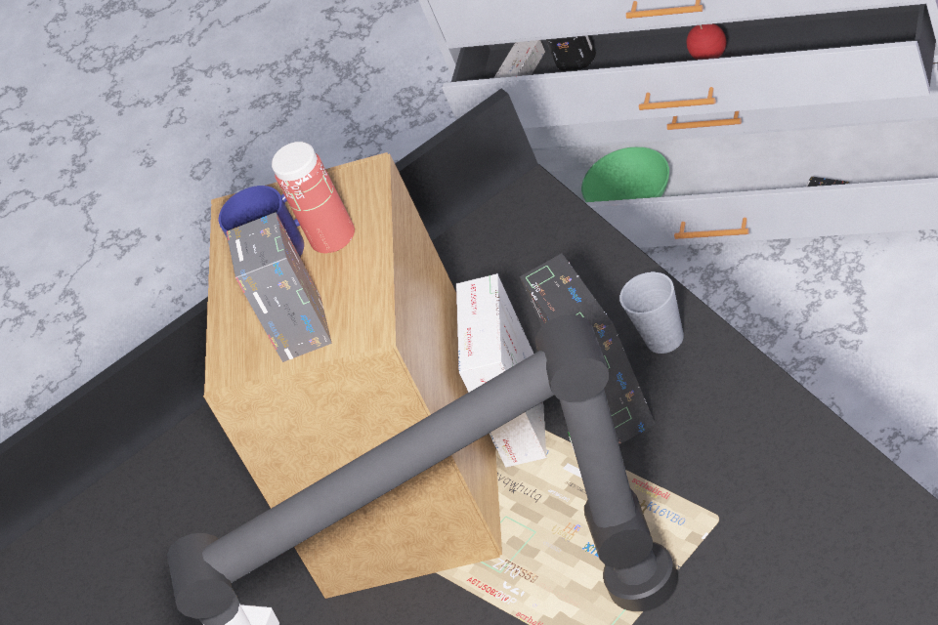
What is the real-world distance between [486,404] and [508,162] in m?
0.976

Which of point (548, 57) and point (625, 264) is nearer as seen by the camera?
point (625, 264)

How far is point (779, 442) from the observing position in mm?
3546

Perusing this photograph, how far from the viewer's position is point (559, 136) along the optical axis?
476.2 cm

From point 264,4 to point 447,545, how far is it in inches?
89.93

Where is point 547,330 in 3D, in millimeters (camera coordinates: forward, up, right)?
(3152, -21, 92)

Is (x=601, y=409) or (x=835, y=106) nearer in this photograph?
(x=601, y=409)

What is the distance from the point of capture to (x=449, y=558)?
11.687ft

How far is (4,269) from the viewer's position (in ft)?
17.321

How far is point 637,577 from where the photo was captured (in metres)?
3.408

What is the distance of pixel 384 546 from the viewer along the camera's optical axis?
3539mm

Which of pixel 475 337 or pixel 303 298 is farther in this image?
pixel 475 337

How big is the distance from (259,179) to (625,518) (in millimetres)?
2047

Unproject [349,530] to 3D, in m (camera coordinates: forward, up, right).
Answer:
(3.512, -0.286, -0.157)

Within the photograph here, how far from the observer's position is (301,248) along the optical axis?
342.8cm

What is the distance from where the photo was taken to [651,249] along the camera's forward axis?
4755 millimetres

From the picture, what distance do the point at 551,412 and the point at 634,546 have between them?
0.403m
